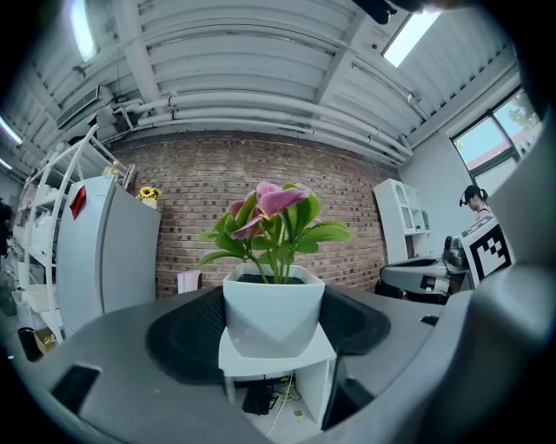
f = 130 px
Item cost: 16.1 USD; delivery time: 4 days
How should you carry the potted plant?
Gently, by the pot, kept upright.
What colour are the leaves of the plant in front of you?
The leaves are green.
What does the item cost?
The item costs 16.1 USD.
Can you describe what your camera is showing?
A potted plant with pink flowers is right in front of my gripper, in a room with a brick wall, shelves and a white corrugated ceiling.
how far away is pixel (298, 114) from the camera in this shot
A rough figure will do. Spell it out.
Forty-nine inches
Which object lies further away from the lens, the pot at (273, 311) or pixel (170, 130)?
Pixel (170, 130)
